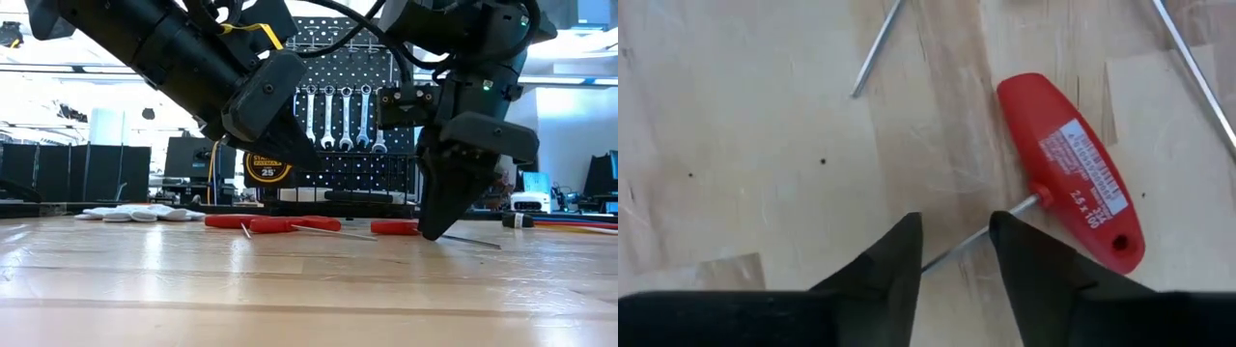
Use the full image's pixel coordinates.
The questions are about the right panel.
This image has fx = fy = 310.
Taken left-right from the claw, the red-handled hex key at (1072, 173) is located 34 mm to the right.
